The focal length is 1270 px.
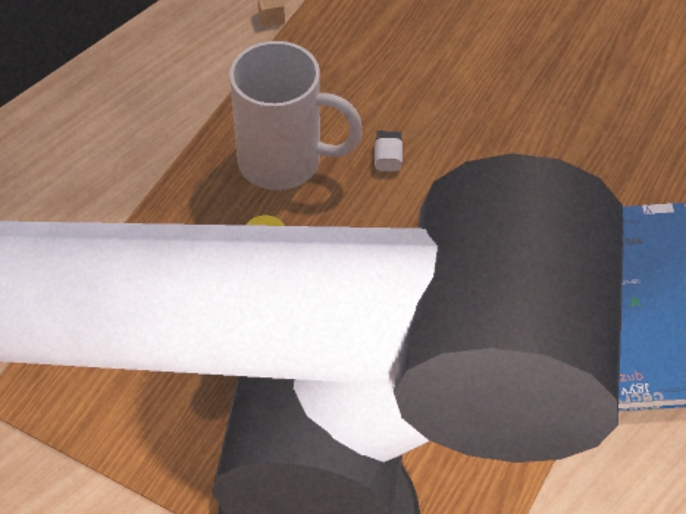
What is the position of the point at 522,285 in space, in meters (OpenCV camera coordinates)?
(0.080, 0.013, 0.573)

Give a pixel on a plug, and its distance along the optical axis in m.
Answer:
[388, 150], 1.059 m

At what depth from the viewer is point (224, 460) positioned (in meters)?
0.702

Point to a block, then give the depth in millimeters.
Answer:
(271, 9), 1158 millimeters

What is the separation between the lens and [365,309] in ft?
1.992

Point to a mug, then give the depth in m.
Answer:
(287, 128), 0.997 m

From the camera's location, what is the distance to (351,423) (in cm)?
67.1

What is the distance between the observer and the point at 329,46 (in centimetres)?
115.5

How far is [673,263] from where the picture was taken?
999 mm

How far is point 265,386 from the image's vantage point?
0.710 meters

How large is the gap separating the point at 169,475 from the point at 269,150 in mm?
275

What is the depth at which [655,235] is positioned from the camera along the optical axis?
1.015 m

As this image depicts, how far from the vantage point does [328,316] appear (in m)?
0.613

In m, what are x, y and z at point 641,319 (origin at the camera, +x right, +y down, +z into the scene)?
(0.224, 0.047, 0.968)

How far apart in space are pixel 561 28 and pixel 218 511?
22.45 inches
